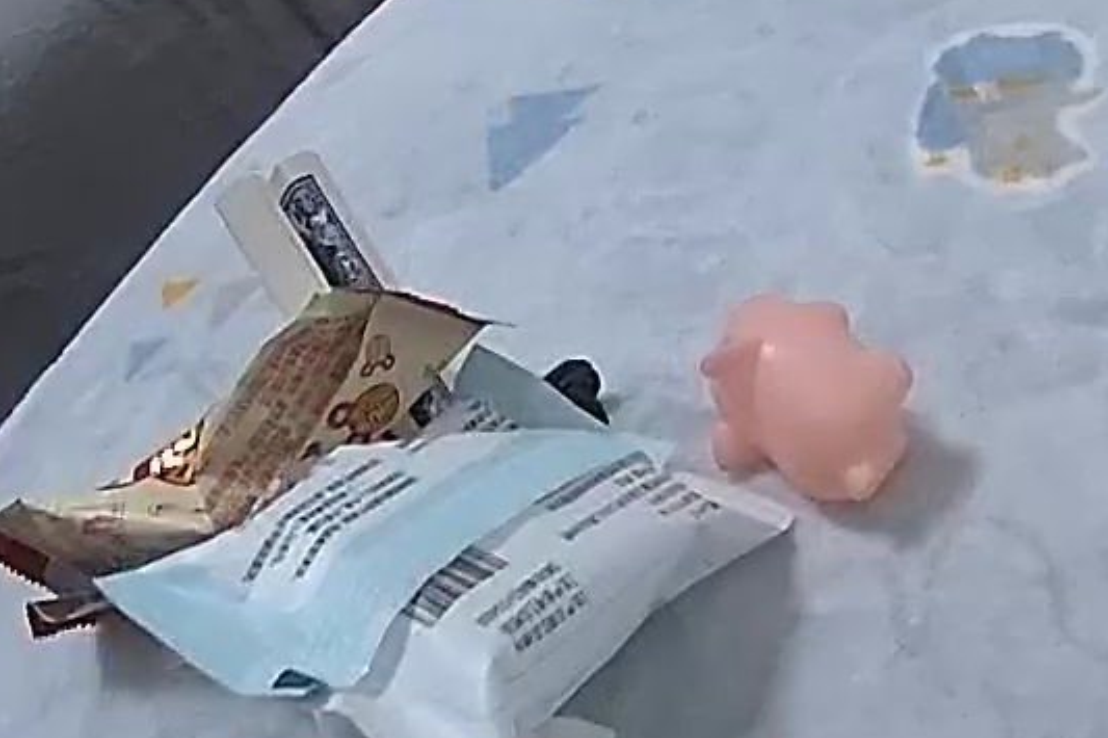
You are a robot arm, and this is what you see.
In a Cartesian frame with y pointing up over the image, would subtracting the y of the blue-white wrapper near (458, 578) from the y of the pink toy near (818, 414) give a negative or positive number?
Positive.
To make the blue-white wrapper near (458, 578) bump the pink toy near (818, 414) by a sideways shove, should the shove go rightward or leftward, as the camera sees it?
Rightward.
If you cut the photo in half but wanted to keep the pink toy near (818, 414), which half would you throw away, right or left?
Left.
